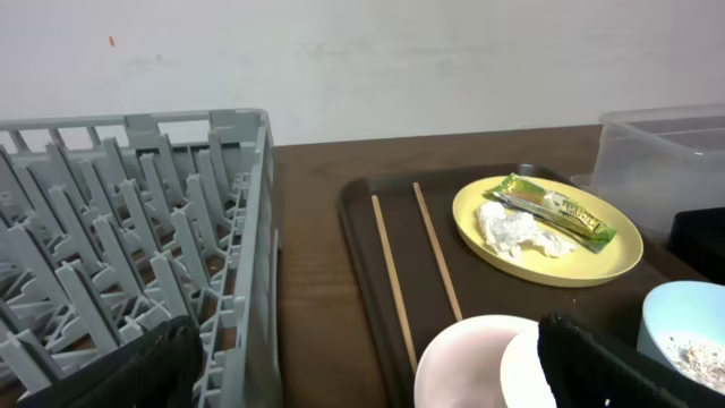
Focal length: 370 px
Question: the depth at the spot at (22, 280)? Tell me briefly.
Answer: Around 310 millimeters.

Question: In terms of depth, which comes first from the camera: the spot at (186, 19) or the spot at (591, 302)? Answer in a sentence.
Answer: The closer one is the spot at (591, 302).

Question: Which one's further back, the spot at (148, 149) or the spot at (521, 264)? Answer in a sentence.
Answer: The spot at (148, 149) is further away.

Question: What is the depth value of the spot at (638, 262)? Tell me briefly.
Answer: Looks like 355 millimeters.

